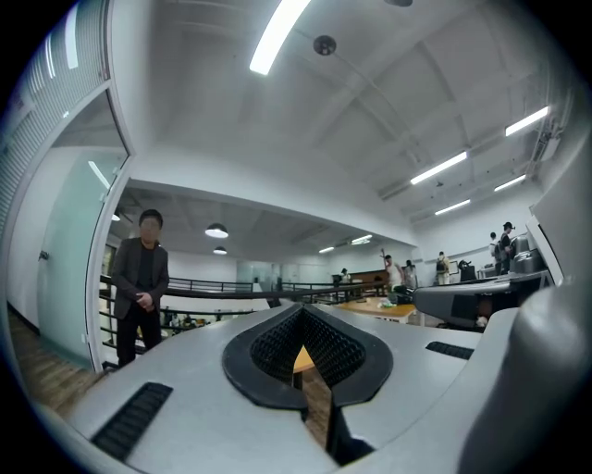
If I'm looking through this camera, how far away is the point at (x=326, y=260), in feet? Use a full sentence. Along the camera's viewing axis, the point at (x=326, y=260) is 26.3 feet out.
If I'm looking through this camera, how far away is the point at (x=290, y=267), in feet? Use a full sentence. Along the camera's viewing axis, the point at (x=290, y=267) is 24.2 feet out.
If I'm looking through this camera, how far away is the point at (x=369, y=221), in feet? Use a full sentence. Along the camera's viewing axis, the point at (x=369, y=221) is 10.0 feet out.
If I'm looking through this camera, how far away is the point at (x=354, y=257), in feet? Use a full sentence. Along the camera's viewing axis, the point at (x=354, y=257) is 22.5 feet out.
If I'm looking through this camera, how far away is the point at (x=412, y=175), in feet? Use a full sentence. Along the camera's viewing axis, the point at (x=412, y=175) is 9.8 feet out.
If I'm looking through this camera, how far away is the point at (x=254, y=130), in feet? Use a full sentence. Along the camera's viewing axis, the point at (x=254, y=130) is 7.0 feet out.
What's the camera depth reading for the point at (x=367, y=240), in feet? Tell me briefly. The point at (x=367, y=240) is at a depth of 19.7 feet.
Please determine how far apart the point at (x=254, y=130) and the point at (x=367, y=240) are. Use feet. Use a full sentence. The actual distance between the point at (x=254, y=130) and the point at (x=367, y=240) is close to 19.3 feet.
